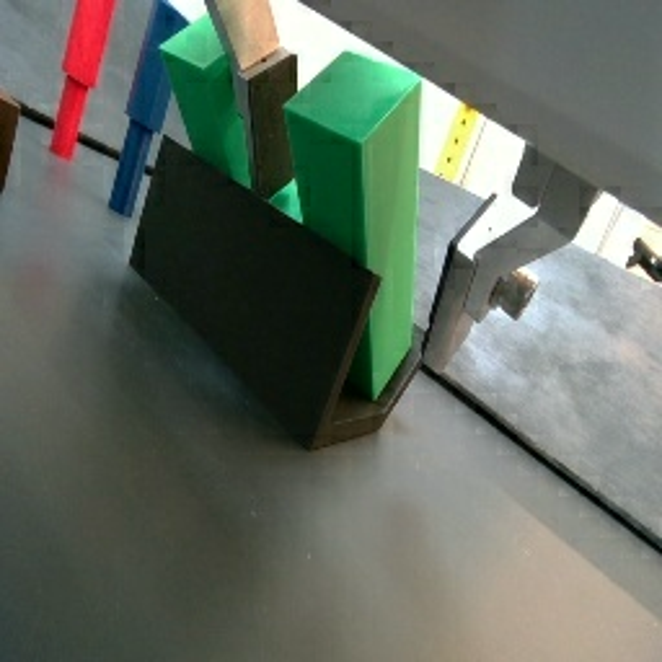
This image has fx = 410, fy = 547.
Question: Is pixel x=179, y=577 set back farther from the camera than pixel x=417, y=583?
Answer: No

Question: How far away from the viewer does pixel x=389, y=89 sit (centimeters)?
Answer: 11.7

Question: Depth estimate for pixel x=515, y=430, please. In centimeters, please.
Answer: 31.3

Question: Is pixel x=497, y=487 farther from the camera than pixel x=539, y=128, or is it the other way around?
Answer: pixel x=497, y=487

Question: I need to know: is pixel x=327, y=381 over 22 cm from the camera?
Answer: No

